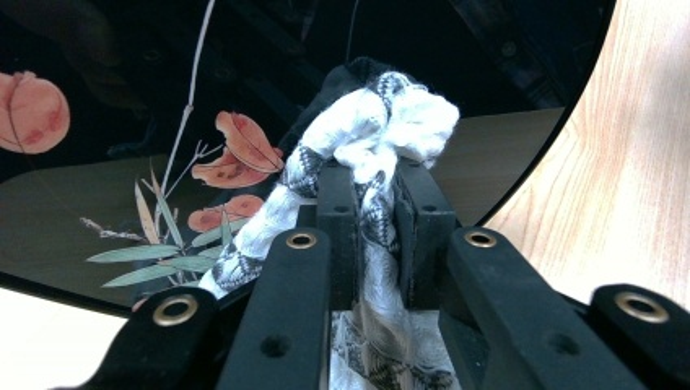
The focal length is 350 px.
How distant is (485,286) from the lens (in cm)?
6.0

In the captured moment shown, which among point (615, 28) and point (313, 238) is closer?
point (313, 238)

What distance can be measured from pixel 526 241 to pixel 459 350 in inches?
4.65

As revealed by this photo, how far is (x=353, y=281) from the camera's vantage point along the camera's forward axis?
0.280 feet

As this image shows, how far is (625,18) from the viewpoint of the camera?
27.2 cm

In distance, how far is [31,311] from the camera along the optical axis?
161 millimetres

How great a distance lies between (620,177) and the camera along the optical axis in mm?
186

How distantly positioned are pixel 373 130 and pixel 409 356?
0.062 metres

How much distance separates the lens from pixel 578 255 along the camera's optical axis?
0.532 ft

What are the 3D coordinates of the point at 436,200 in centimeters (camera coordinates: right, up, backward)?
(2.2, -0.1, -8.5)

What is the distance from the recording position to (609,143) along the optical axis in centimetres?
20.0

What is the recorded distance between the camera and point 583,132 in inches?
8.12

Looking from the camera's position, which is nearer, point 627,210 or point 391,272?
point 391,272

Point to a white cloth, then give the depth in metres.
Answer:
(366, 138), 0.102 metres

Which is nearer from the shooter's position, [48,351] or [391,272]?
[391,272]

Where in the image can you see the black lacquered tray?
[122,122]

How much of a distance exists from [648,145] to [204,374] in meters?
0.247

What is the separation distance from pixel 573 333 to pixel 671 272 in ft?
0.506

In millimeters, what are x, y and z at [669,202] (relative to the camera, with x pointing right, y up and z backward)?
(163, -4, -176)
